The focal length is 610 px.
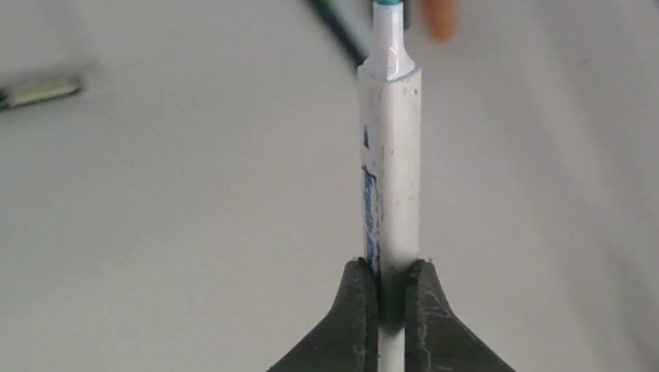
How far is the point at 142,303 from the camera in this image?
278mm

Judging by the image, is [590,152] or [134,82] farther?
[590,152]

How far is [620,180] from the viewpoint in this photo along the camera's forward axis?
0.473 meters

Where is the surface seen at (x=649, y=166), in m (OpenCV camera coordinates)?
(0.281, -0.018, 0.500)

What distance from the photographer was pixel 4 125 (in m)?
0.276

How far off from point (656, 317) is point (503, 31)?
255 mm

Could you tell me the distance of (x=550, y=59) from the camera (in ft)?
1.561

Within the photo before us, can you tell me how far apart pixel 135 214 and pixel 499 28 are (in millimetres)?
308

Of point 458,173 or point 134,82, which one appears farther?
point 458,173

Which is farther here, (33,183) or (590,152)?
(590,152)

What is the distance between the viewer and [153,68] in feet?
1.038

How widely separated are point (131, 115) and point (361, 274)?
0.203 meters

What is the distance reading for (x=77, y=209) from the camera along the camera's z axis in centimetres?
27.9

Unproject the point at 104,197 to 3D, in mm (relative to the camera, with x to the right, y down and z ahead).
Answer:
(-100, 5, 285)

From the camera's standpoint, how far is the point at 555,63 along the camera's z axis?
18.86 inches

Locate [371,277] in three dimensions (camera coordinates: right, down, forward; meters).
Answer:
(0.009, 0.020, 0.131)

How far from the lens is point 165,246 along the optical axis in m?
0.291

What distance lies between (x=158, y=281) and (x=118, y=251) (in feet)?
0.070

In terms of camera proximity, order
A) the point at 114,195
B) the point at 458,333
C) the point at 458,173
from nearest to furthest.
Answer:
1. the point at 458,333
2. the point at 114,195
3. the point at 458,173

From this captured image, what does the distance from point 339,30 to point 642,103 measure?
1.048ft

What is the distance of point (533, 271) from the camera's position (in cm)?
39.6

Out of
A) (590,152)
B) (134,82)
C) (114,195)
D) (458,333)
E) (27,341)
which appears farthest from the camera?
(590,152)

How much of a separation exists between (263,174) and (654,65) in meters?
0.432
